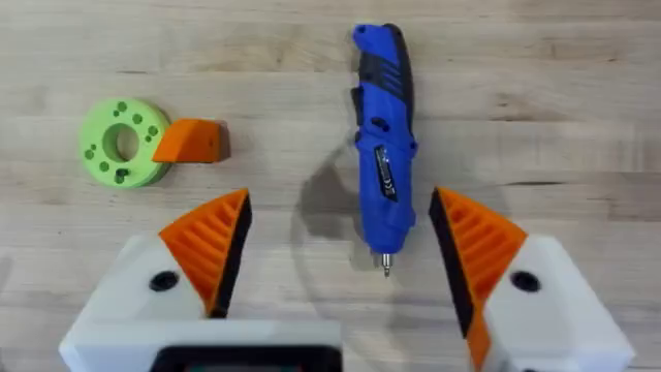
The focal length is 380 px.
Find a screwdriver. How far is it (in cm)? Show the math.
Location: (382, 145)
Endpoints: (378, 24), (393, 253)
Size in the image = sqrt((393 - 378)^2 + (253 - 24)^2) = 229 px
Real size ≈ 19.9 cm
Depth = focal length * real size / size in the image = 380 * 19.9 / 229 = 33.0 cm
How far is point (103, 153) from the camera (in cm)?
36.4
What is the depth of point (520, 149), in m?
0.356
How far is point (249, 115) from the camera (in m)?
0.373
